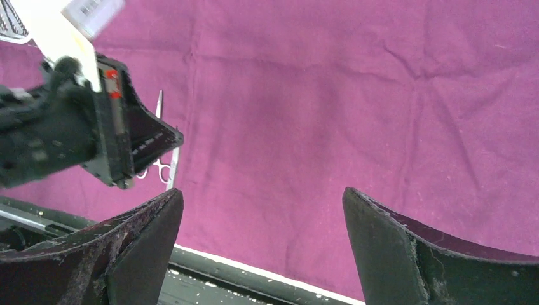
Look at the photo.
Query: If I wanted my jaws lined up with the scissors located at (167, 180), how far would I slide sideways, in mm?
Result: Left: 153 millimeters
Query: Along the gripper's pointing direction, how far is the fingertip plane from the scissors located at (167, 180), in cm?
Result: 16.1 centimeters
